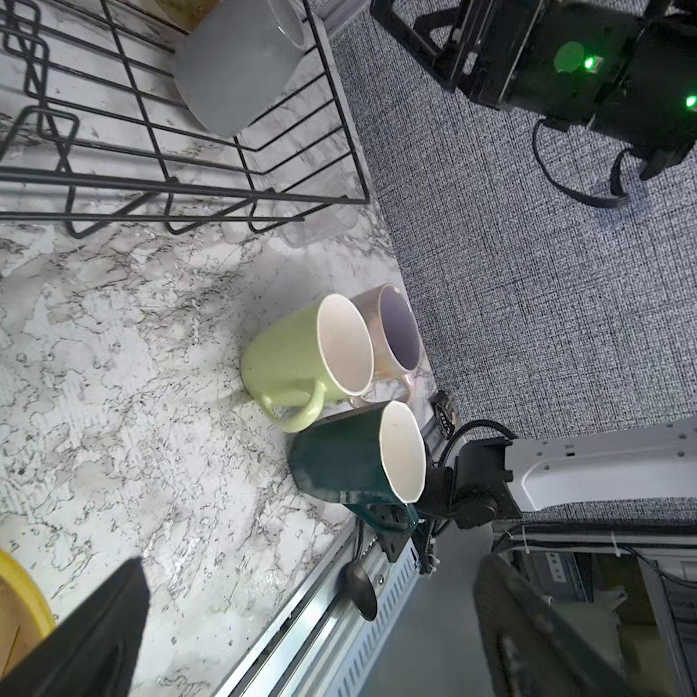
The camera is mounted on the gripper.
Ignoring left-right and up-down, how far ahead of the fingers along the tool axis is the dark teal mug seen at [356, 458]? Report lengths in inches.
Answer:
7.6 in
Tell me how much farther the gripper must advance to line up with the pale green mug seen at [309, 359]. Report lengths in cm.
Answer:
20.7 cm
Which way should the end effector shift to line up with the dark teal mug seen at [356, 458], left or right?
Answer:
right
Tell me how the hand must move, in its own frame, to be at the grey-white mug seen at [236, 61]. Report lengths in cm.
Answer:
5.5 cm left / 14.9 cm up / 33.3 cm forward
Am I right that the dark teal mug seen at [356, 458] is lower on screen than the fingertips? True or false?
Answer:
false
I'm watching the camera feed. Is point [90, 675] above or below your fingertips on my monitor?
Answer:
below
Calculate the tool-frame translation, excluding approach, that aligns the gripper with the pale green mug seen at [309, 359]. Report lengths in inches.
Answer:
0.2 in right / 1.9 in down
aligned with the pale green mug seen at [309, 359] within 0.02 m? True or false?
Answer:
false
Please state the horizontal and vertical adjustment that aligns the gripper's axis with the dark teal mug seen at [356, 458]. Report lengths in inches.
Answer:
1.7 in right / 5.0 in down
